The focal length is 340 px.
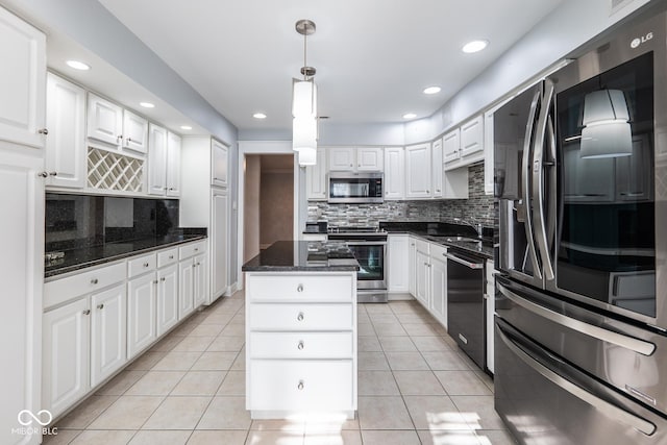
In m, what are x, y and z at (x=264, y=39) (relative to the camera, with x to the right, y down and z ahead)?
(-0.50, -1.32, 2.41)

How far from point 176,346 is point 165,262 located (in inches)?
29.9

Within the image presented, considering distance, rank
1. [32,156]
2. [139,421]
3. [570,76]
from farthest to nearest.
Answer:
[139,421] → [32,156] → [570,76]

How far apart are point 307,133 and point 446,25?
121cm

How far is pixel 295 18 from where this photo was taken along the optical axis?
217 cm

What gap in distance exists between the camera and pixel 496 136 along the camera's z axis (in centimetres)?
187

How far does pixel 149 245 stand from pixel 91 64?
1415 mm

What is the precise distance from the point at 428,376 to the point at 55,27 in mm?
3032

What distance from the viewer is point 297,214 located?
5023mm

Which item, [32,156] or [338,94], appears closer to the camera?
[32,156]

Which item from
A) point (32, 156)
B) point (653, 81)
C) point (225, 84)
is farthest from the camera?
point (225, 84)

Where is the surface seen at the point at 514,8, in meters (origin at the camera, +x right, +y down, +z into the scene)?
(1.11, -1.31, 2.06)

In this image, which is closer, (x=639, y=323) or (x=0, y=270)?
(x=639, y=323)

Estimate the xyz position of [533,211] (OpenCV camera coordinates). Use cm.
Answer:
(87, -5, 146)

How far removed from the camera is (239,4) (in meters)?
2.02

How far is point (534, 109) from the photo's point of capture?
57.9 inches

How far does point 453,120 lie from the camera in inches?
143

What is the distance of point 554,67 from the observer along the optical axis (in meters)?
2.08

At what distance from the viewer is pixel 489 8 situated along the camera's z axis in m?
2.06

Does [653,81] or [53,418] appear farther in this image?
[53,418]

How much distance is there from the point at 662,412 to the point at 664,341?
210 mm

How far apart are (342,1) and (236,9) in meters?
0.66

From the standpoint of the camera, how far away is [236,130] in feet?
16.2
